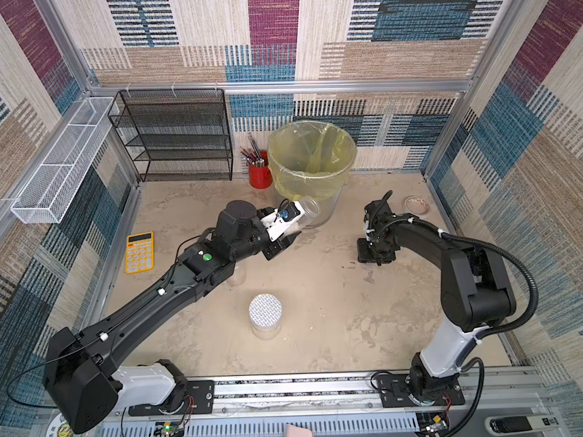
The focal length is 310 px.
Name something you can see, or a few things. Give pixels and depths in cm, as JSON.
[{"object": "yellow calculator", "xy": [140, 248], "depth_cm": 100.9}, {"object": "pens in red cup", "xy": [257, 160], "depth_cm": 104.5}, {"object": "red pen holder cup", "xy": [260, 179], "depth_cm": 117.8}, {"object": "black wire mesh shelf", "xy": [169, 135], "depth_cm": 112.3}, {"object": "white wire mesh basket", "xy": [93, 118], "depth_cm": 93.4}]
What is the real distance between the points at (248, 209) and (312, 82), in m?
0.59
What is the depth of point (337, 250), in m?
1.02
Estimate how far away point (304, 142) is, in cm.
102.7
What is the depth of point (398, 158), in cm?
123.2
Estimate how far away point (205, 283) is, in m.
0.52
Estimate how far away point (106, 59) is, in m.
0.89
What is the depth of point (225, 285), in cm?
93.8
